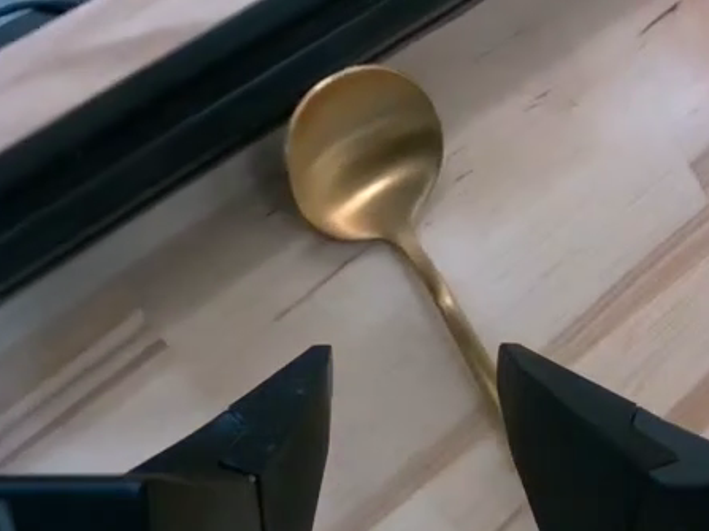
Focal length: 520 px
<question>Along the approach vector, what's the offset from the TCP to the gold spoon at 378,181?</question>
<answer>1.7 cm</answer>
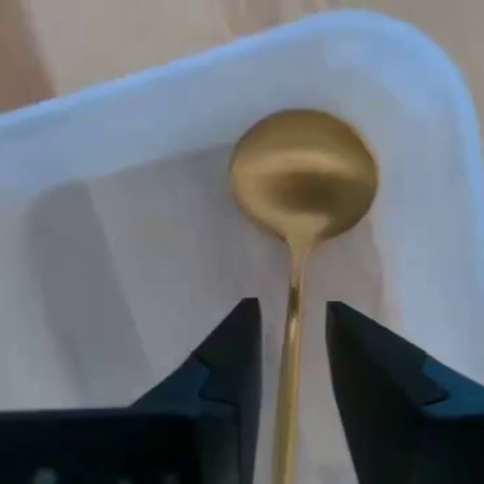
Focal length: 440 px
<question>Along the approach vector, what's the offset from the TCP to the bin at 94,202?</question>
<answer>4.4 cm</answer>
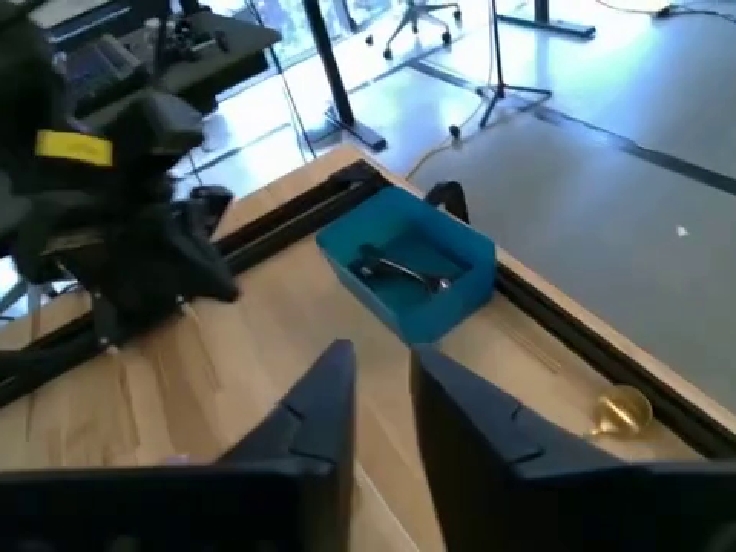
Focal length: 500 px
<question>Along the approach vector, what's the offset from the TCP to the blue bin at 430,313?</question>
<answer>33.9 cm</answer>
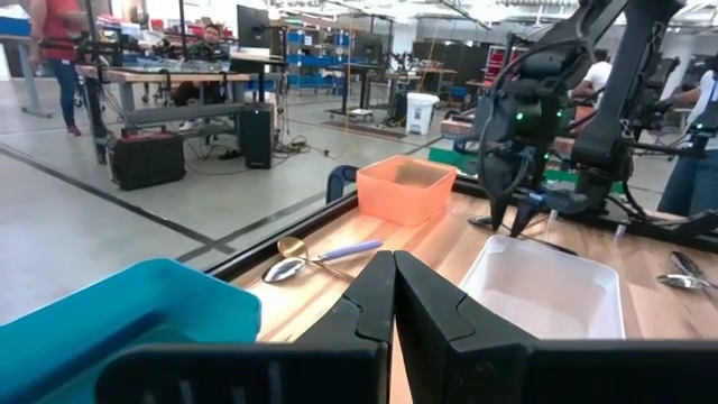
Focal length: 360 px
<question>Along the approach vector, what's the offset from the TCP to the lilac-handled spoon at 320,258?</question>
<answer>31.2 cm</answer>
